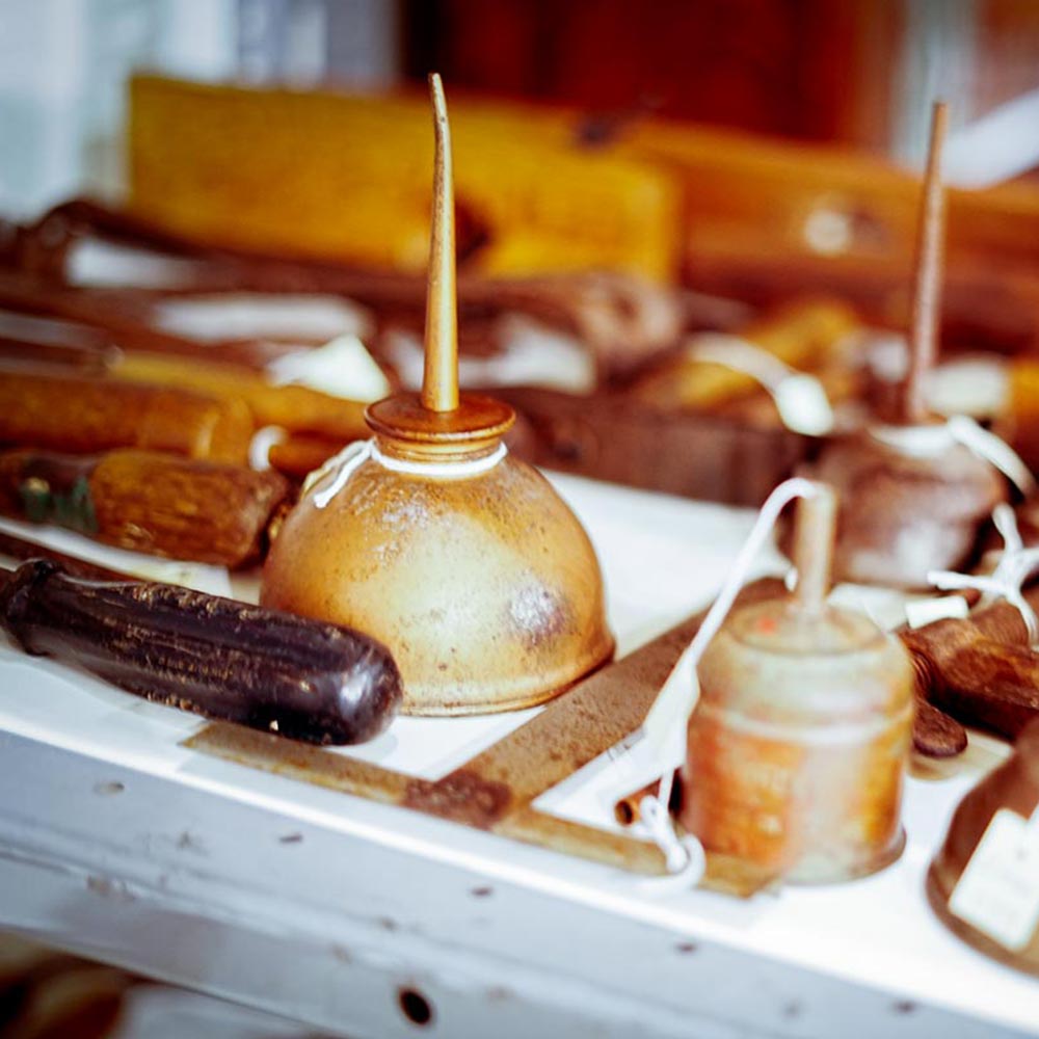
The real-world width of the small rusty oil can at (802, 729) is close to 0.057 meters.
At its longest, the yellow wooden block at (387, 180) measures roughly 0.316 meters.
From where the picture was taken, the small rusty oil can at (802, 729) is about 0.623 meters away.
